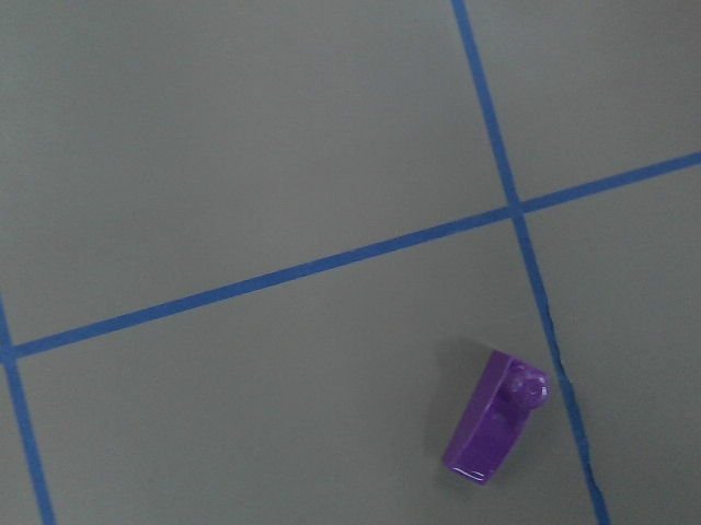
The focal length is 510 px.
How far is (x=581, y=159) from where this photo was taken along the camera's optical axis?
1.332 ft

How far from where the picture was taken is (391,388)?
392mm

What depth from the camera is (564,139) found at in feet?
1.332

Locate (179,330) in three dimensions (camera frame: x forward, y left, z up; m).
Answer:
(0.386, 0.130, -0.050)

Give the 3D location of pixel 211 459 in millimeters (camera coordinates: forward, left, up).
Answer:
(384, 105, -147)

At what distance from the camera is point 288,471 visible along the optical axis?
38.6 cm

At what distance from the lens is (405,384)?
0.393m

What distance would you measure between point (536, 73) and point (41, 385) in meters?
0.452

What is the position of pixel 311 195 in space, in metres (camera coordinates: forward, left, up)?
(0.395, 0.031, 0.055)

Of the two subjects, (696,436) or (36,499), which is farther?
(696,436)

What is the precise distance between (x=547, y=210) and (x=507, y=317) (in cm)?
9.1

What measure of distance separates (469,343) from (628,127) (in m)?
0.217

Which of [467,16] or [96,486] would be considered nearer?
[96,486]

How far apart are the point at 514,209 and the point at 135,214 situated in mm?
293

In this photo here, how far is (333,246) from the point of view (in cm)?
39.4

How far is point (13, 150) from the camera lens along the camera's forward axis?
1.264 feet

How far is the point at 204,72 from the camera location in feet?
1.294

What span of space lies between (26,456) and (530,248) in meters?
0.414

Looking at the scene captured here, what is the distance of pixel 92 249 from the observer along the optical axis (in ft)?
1.264

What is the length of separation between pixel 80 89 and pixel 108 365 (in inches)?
8.38
